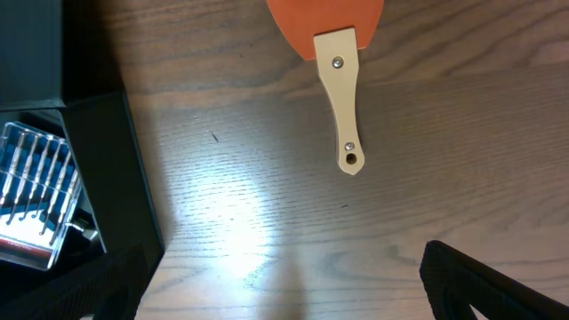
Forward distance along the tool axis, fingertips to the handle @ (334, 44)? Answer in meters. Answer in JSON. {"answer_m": 0.178}
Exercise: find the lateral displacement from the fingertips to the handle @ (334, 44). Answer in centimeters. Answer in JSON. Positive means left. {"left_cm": -4.1}
